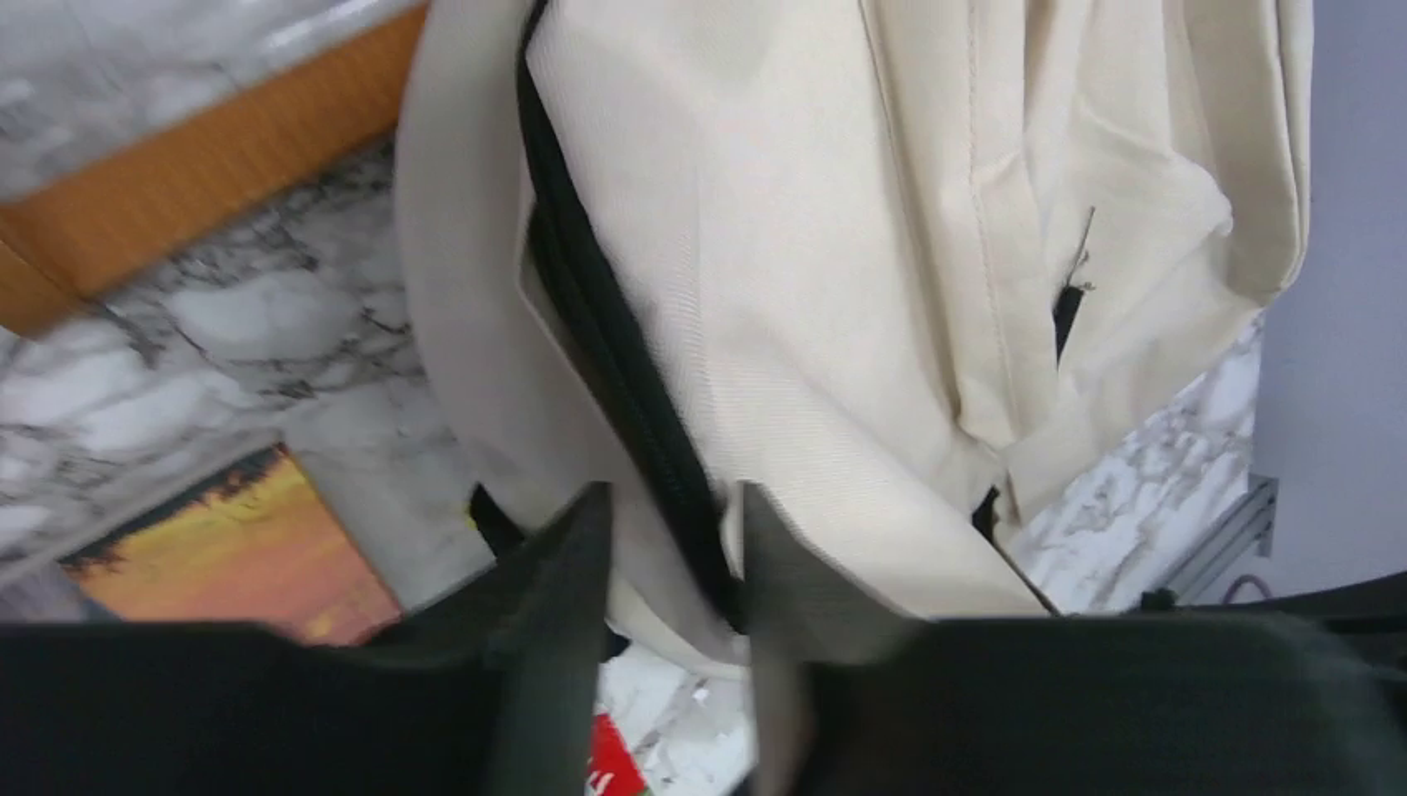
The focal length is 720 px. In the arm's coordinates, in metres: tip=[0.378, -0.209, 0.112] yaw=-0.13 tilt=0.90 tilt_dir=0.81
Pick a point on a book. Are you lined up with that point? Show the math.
Book: at (236, 551)
Going straight down, the gripper lands at: (675, 497)
Gap right in the image: about -0.075 m
Gap up in the image: about -0.016 m
Image right, in the arm's axes = (cos(yaw), sin(yaw)) = (cos(-0.13), sin(-0.13)) = (0.992, -0.130)
Image up, in the arm's axes = (-sin(yaw), cos(yaw)) = (0.130, 0.992)
Move = gap right * image right + gap up * image up = -0.075 * (0.992, -0.130) + (-0.016) * (0.130, 0.992) = (-0.076, -0.006) m
Target = tip + move = (0.378, -0.209) + (-0.076, -0.006) = (0.302, -0.215) m
Length of the move = sqrt((-0.076)^2 + (-0.006)^2) = 0.076 m
Lined up (within 0.02 m)? 0.076 >= 0.02, so no
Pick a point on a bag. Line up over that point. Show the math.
Bag: at (837, 249)
Going straight down, the gripper lands at: (675, 497)
Gap right in the image: about 0.102 m
Gap up in the image: about 0.054 m
Image right, in the arm's axes = (cos(yaw), sin(yaw)) = (cos(-0.13), sin(-0.13)) = (0.992, -0.130)
Image up, in the arm's axes = (-sin(yaw), cos(yaw)) = (0.130, 0.992)
Move = gap right * image right + gap up * image up = 0.102 * (0.992, -0.130) + 0.054 * (0.130, 0.992) = (0.108, 0.040) m
Target = tip + move = (0.378, -0.209) + (0.108, 0.040) = (0.486, -0.169) m
Length of the move = sqrt(0.108^2 + 0.040^2) = 0.115 m
Lined up before the move (within 0.02 m)? 0.115 >= 0.02, so no
